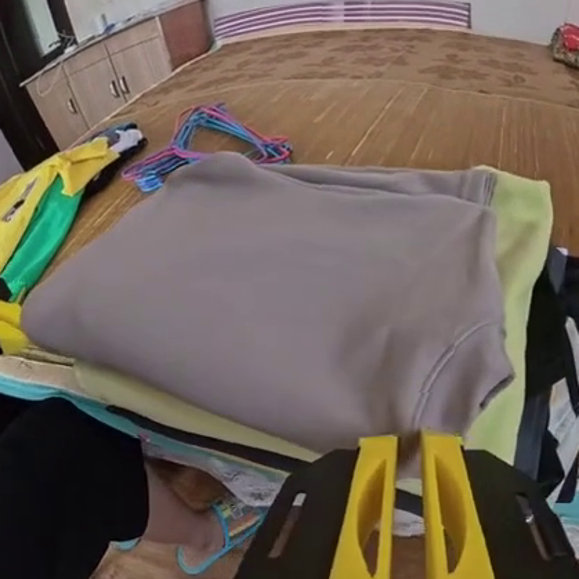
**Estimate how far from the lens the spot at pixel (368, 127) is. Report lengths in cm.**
100.0 centimeters

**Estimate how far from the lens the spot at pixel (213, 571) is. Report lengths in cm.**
93.9 centimeters

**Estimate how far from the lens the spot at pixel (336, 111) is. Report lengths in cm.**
112.6 centimeters

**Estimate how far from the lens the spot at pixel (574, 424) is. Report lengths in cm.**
31.6 centimeters

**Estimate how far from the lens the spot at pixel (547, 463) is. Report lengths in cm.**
27.4 centimeters

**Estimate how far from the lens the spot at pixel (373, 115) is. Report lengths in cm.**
106.3 centimeters

